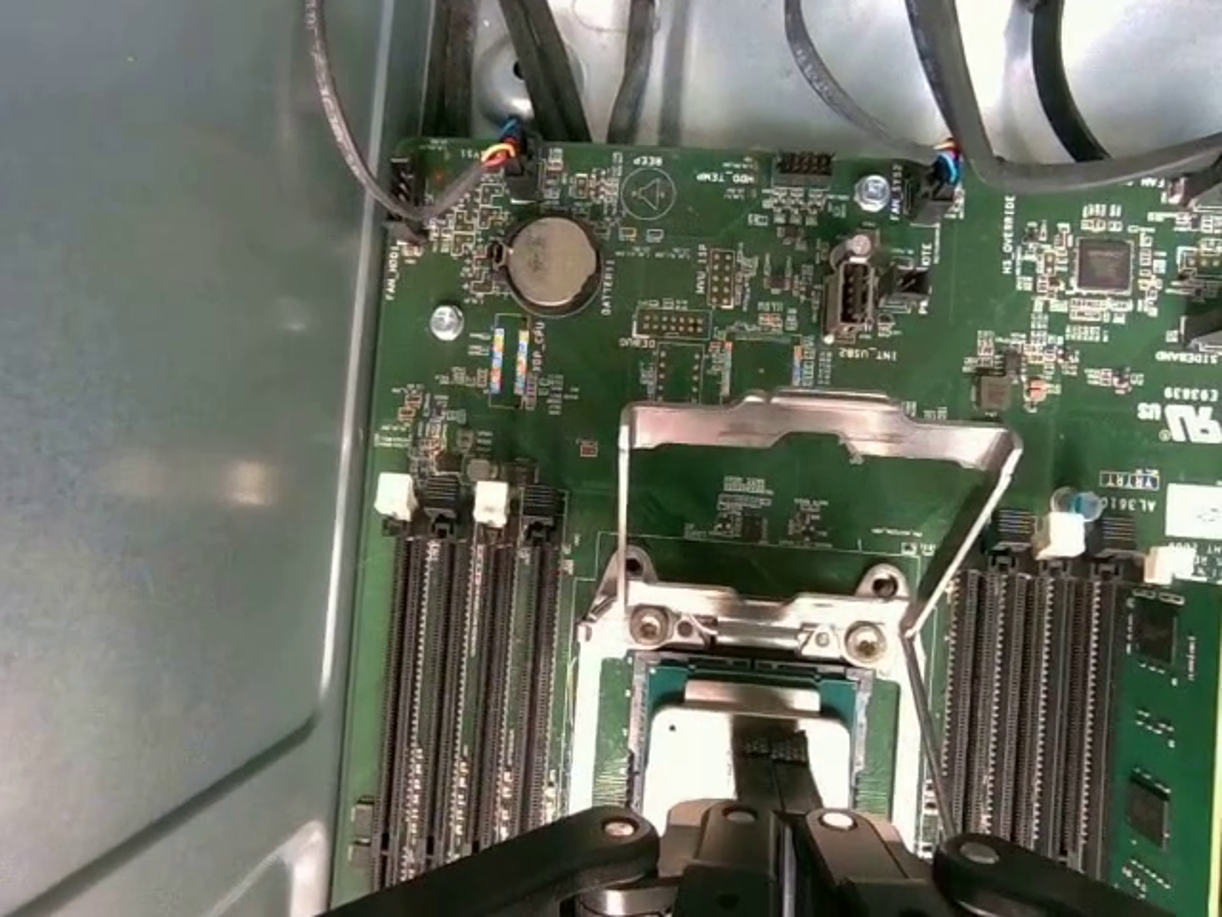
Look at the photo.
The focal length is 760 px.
the chip located at (1104, 258) real width - 1 cm
